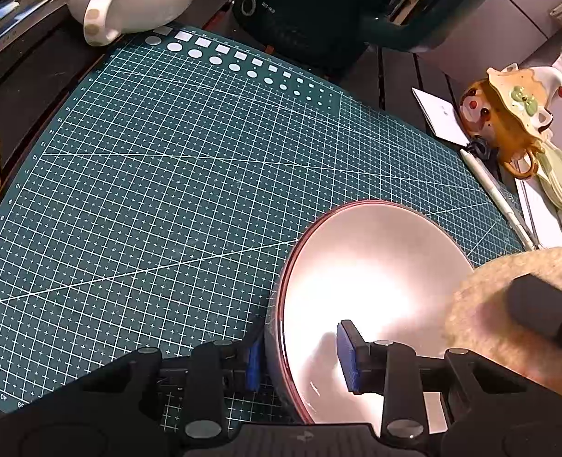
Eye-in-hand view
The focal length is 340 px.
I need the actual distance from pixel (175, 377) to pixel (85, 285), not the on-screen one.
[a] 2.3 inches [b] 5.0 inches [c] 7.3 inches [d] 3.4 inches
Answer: [d]
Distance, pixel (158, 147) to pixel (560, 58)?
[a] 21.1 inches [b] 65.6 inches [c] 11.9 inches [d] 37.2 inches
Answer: [b]
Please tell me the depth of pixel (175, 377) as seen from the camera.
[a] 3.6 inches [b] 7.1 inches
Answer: [a]
